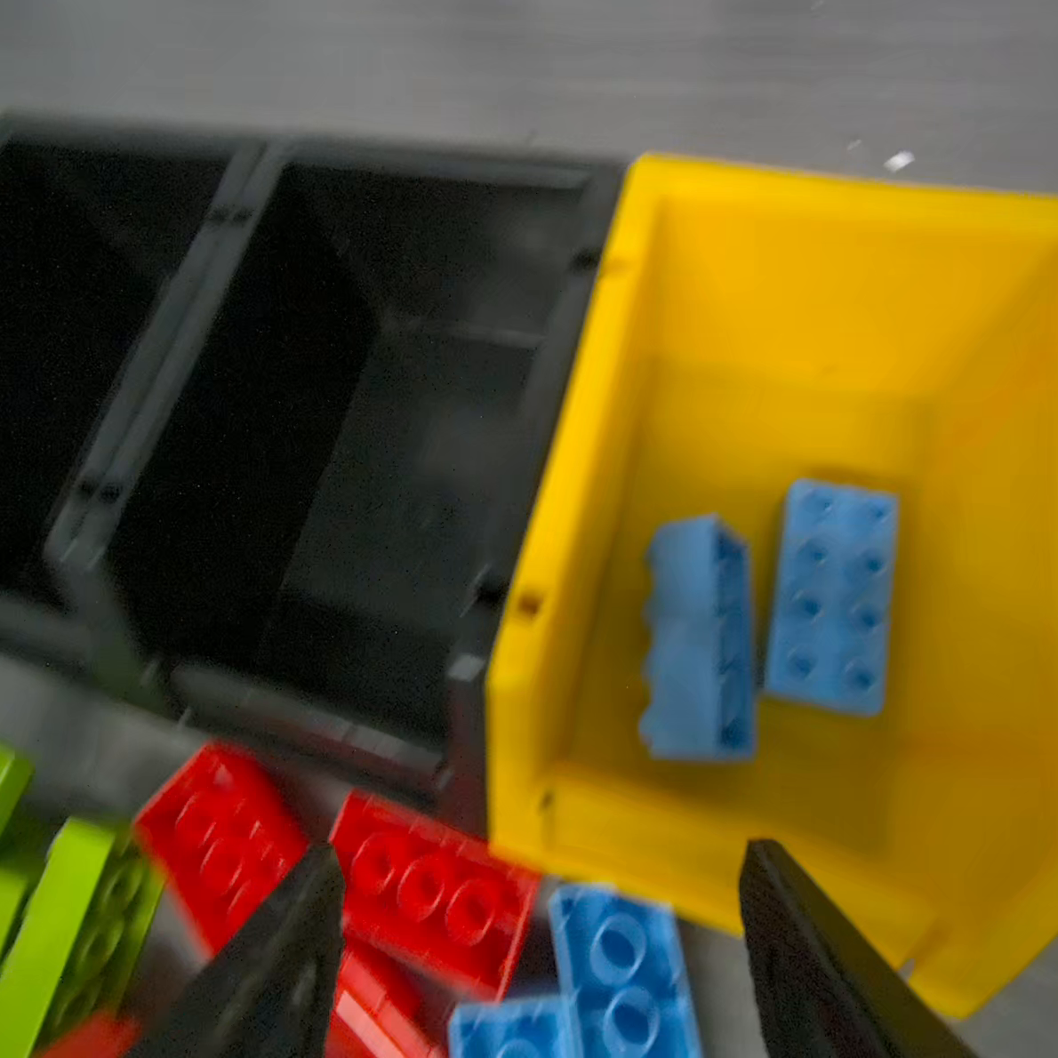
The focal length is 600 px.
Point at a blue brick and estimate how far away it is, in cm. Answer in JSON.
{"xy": [615, 937], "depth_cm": 16.2}
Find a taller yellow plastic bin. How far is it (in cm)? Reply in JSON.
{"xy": [882, 337], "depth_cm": 18.8}
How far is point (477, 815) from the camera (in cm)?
15.8
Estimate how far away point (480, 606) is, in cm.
13.5
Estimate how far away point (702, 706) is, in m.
0.163
